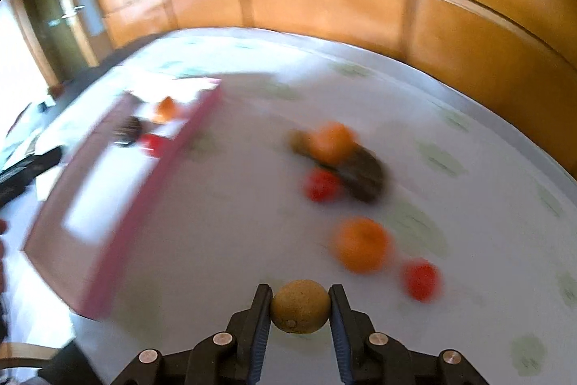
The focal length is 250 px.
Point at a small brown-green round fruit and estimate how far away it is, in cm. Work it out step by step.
Location: (301, 307)
Edges: (300, 279), (300, 334)
Size in the image = 334 − 279 = 55 px
Real size ≈ 2.5 cm
Depth = focal length × real size ÷ size in the image = 250 × 2.5 ÷ 55 = 11.4 cm
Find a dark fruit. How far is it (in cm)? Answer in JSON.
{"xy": [364, 175], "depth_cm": 18.6}
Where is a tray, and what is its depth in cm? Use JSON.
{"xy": [143, 186], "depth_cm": 18.2}
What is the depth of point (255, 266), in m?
0.183
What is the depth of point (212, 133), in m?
0.250
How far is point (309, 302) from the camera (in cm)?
10.5
